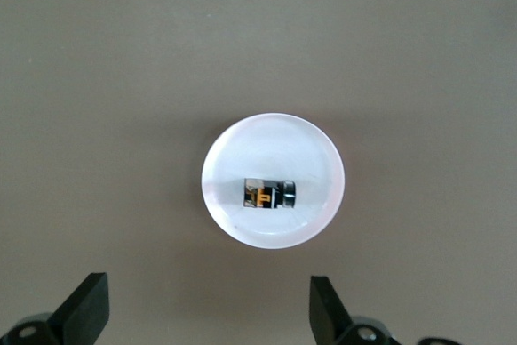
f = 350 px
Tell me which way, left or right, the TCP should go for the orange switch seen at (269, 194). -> Right
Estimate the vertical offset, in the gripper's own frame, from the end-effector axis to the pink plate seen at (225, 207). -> 4.3 centimetres down
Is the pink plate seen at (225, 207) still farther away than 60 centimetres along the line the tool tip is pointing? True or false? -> False
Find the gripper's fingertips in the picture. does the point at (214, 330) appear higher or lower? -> Lower
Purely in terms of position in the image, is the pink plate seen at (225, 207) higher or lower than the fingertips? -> Higher
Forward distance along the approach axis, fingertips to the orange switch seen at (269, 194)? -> 27.0 centimetres
